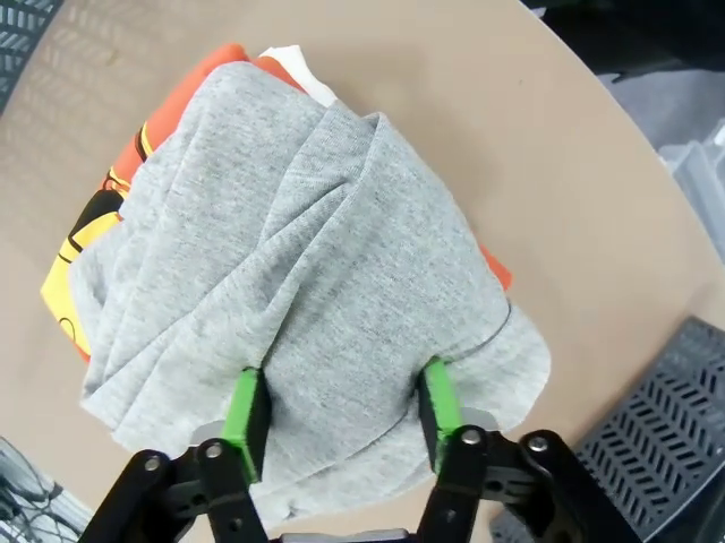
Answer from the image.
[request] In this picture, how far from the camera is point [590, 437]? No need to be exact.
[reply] 12 inches
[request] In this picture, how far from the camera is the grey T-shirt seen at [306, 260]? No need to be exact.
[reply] 5 inches
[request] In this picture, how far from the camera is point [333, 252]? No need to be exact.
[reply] 5 inches
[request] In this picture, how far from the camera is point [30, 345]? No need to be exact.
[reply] 11 inches
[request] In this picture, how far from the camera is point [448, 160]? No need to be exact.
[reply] 9 inches
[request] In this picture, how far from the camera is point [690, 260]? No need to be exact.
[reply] 10 inches
